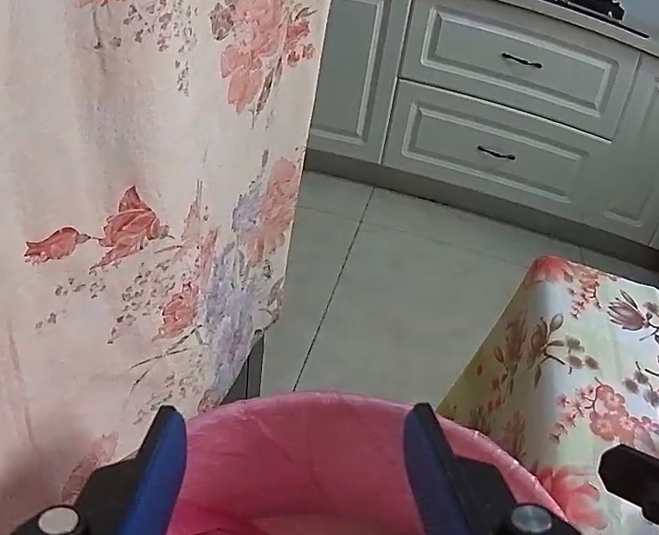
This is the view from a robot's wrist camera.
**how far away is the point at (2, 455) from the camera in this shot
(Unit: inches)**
Maybe 9 inches.

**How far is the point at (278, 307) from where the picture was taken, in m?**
0.69 metres from the camera.

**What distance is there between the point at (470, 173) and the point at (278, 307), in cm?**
Just about 126 centimetres.

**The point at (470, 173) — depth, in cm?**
It's about 176 centimetres away.

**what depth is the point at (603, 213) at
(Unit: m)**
Somewhere near 1.70 metres.

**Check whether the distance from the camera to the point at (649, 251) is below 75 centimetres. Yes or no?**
No.

